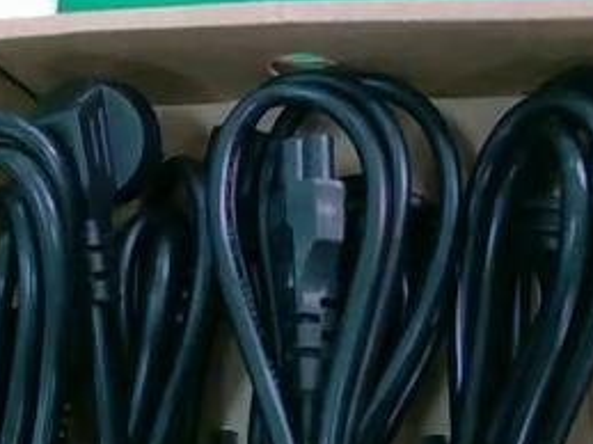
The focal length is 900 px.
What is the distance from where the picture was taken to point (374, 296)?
20.8 cm

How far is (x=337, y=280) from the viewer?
0.21 meters

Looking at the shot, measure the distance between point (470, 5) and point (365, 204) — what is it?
0.05 meters

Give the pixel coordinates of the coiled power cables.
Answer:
[307, 344]

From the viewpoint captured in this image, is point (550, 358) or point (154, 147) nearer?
point (550, 358)

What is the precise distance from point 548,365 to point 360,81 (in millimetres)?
82

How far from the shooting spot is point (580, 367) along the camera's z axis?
0.20 metres

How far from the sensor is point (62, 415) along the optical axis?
0.721 ft

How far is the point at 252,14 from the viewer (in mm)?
217

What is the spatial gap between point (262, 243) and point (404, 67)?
59 millimetres

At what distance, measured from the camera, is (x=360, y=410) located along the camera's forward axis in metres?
0.21

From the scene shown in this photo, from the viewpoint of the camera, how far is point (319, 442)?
0.20m

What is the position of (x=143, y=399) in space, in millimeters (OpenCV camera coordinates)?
(-38, 44, 228)

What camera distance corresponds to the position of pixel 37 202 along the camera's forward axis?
21.2 cm

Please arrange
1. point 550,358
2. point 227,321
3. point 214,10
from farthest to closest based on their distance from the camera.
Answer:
point 227,321 > point 214,10 > point 550,358

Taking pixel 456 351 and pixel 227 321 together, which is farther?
pixel 227 321

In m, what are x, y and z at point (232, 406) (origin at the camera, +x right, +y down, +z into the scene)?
(-0.017, 0.048, 0.240)

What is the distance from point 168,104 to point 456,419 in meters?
0.12
